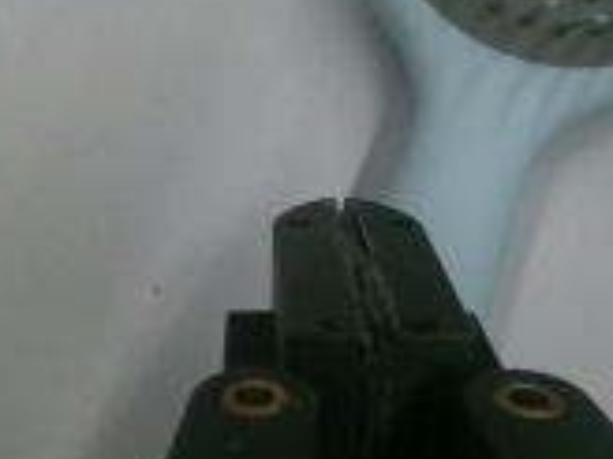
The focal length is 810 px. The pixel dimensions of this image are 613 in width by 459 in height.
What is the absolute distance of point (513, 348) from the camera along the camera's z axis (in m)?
0.14

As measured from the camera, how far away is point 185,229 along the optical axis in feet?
0.48

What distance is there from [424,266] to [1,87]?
0.334 feet

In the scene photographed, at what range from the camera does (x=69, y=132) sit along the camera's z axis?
0.15 metres

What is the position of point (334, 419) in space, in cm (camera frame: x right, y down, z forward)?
(0.2, 1.8, 7.6)

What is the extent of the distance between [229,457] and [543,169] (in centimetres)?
10.6

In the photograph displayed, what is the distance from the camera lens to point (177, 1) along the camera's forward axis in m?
0.16

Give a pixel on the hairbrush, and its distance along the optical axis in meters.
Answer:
(525, 50), 0.117 meters

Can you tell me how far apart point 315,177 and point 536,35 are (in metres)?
0.05

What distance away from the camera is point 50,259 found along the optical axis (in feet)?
0.47

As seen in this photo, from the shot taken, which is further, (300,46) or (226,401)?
(300,46)

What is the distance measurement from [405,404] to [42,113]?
0.10 meters

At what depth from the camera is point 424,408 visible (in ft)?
0.25

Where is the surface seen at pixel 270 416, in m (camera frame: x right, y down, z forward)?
(-0.003, 0.015, 0.067)

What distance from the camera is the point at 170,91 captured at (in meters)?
0.15

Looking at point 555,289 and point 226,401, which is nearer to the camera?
point 226,401

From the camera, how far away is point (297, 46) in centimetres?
15.7
